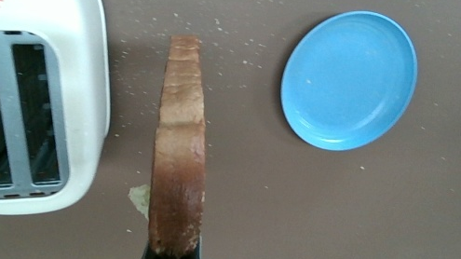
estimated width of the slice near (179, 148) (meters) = 0.02
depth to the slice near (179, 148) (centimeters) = 12
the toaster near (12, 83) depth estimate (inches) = 12
